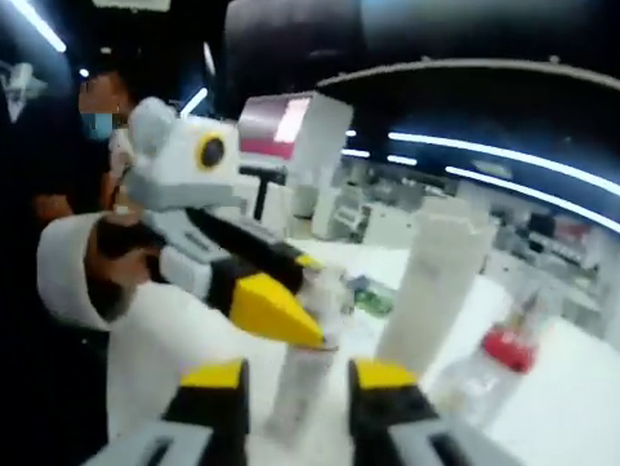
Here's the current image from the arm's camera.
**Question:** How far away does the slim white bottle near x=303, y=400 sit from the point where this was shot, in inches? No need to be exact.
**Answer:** Maybe 6 in.

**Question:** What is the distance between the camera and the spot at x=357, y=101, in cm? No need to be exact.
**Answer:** Maybe 474 cm.

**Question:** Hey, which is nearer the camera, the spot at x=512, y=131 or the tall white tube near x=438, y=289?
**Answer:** The nearer one is the tall white tube near x=438, y=289.

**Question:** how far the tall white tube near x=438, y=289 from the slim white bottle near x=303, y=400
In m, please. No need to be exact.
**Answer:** Looks like 0.11 m.

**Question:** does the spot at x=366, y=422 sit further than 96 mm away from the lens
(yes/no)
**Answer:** no

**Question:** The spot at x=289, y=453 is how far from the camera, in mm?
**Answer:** 147 mm or so.

